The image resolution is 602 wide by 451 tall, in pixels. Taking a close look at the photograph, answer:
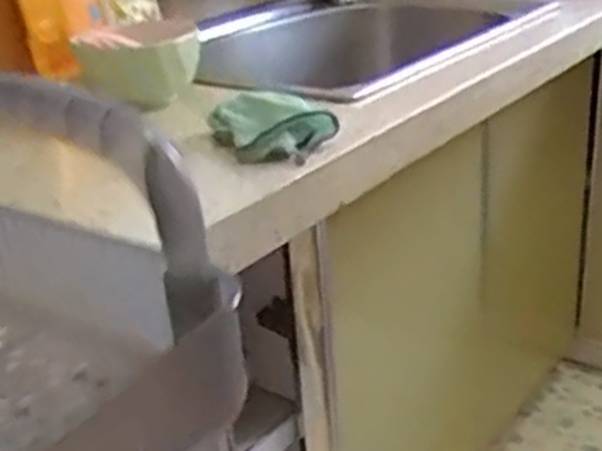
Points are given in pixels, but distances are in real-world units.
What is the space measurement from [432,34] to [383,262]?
0.533 meters

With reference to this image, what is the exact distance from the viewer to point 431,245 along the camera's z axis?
1155 millimetres

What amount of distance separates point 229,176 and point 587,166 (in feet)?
3.011

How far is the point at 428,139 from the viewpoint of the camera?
850 mm

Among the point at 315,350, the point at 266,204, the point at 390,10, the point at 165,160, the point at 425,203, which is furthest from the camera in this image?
the point at 390,10

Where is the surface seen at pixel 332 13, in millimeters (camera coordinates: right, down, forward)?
(50, -337, 1343)

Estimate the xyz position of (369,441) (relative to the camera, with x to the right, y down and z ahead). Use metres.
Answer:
(0.099, 0.313, 1.222)

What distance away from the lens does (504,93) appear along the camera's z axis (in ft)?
3.133

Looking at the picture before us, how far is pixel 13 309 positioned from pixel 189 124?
0.587 metres

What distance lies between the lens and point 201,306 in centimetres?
30.9

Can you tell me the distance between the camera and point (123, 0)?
3.575 ft

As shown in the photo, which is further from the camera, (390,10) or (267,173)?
(390,10)

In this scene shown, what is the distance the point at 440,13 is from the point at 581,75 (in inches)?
10.49

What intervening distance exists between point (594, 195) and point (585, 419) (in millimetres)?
432

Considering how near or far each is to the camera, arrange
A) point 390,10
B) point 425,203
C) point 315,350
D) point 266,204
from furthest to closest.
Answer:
point 390,10 → point 425,203 → point 315,350 → point 266,204

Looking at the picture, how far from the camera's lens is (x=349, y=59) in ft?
4.400

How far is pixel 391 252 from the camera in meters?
1.085

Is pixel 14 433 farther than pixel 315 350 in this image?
No

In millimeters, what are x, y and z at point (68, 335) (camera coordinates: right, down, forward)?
(-97, 46, 358)

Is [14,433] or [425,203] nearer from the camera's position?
[14,433]

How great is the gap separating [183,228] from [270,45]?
98.8cm

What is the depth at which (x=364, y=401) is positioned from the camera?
3.837 ft

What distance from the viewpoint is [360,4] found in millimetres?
1377
